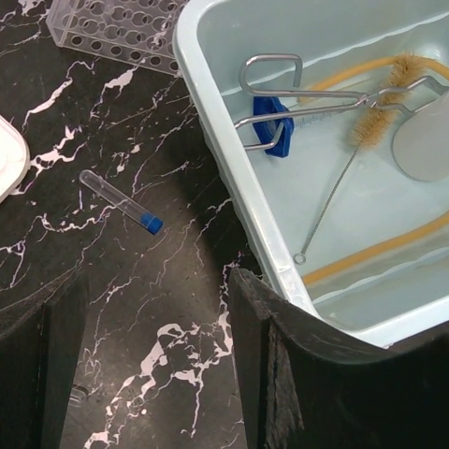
(1) Would the fingertips end up short of the red-nozzled wash bottle at pixel x=431, y=137 if the gripper moved forward exactly 10 inches?
[a] No
[b] Yes
Solution: a
(2) Does a leftward translation of the gripper move it toward the mint-green bin at pixel x=379, y=201?
[a] No
[b] Yes
Solution: a
(3) Would the red-nozzled wash bottle at pixel x=431, y=137 have to shift to the right or to the left to be centred horizontally in the shot?
[a] right
[b] left
Solution: b
